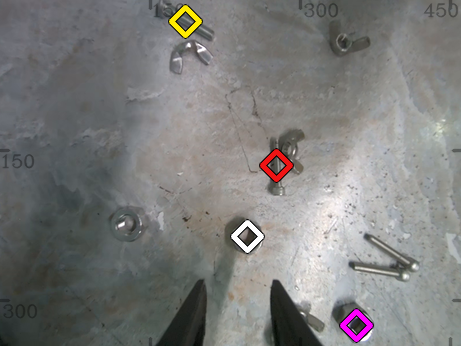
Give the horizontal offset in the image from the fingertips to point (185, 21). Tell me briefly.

Best guess: 3.6 centimeters left.

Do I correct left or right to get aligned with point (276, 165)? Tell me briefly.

Right!

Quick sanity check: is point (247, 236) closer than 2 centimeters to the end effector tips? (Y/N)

N.

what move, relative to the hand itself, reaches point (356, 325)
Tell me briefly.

7.9 centimeters right, 5.7 centimeters down and 1.2 centimeters forward in the hand's frame.

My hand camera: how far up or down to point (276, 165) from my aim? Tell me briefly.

Estimate: 3.3 centimeters up.

